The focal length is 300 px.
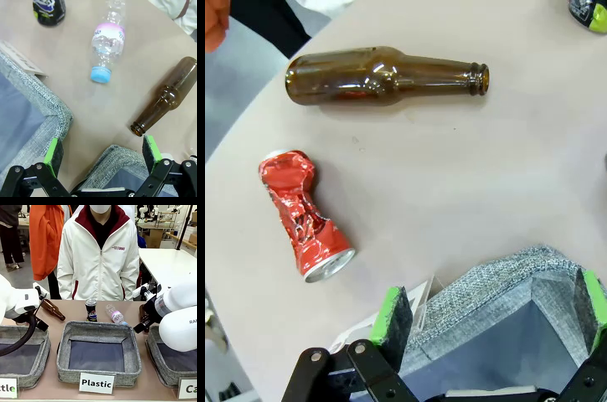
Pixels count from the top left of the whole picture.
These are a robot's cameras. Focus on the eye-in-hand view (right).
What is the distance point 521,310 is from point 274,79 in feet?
1.247

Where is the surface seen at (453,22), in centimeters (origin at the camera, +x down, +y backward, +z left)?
(-18.1, -26.7, -4.4)

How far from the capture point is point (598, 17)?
7.58 inches

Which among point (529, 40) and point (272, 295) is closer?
point (529, 40)

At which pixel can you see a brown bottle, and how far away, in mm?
(384, 75), 234 mm

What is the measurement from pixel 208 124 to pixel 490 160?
7.669 feet

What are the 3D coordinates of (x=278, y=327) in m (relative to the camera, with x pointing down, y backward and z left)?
(0.142, -0.305, 0.148)

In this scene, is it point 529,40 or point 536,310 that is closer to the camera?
point 536,310

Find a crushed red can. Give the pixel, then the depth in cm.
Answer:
(303, 215), 25.0 cm

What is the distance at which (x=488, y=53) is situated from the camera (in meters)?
0.251

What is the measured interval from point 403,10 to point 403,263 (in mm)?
266

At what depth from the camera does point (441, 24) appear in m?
0.271

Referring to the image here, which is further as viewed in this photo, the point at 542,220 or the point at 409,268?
the point at 409,268

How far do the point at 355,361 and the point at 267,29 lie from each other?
3.825 feet

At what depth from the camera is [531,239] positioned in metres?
0.223

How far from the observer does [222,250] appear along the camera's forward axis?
13.88 inches

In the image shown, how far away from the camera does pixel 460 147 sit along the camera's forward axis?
0.825 ft

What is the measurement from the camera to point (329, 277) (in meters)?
0.284

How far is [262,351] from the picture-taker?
31.3 centimetres
